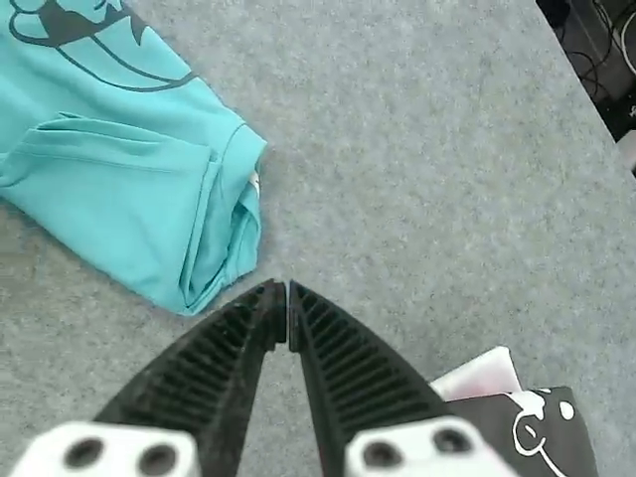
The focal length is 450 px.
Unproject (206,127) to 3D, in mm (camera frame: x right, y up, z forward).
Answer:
(-68, 68, 290)

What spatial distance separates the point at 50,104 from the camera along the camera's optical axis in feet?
0.894

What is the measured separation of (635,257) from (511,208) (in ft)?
0.446

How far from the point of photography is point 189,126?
0.291 meters

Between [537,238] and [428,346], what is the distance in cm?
12.8

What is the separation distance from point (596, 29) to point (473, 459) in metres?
1.725

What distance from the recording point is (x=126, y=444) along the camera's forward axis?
7.2cm

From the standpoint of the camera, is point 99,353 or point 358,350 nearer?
point 358,350

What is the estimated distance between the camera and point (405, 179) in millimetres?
336

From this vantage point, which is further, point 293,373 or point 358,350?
point 293,373

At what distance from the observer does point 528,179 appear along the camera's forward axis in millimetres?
366

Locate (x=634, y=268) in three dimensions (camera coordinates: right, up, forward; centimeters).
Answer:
(28.2, -3.1, 39.6)

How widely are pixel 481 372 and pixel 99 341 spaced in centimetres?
26.9

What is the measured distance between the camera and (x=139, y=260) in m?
0.278

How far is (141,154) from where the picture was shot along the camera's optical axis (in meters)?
0.284

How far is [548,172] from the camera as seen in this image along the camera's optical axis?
371 mm

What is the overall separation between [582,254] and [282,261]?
0.844 ft

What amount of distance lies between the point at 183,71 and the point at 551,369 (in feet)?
1.184

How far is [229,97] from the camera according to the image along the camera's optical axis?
0.988 feet

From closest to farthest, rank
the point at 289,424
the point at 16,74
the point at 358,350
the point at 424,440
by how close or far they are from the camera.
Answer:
1. the point at 424,440
2. the point at 358,350
3. the point at 16,74
4. the point at 289,424

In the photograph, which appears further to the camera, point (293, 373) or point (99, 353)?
point (293, 373)

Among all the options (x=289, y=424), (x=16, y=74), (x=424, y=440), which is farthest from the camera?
(x=289, y=424)

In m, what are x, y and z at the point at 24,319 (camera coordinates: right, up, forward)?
(-0.171, -0.051, 0.268)
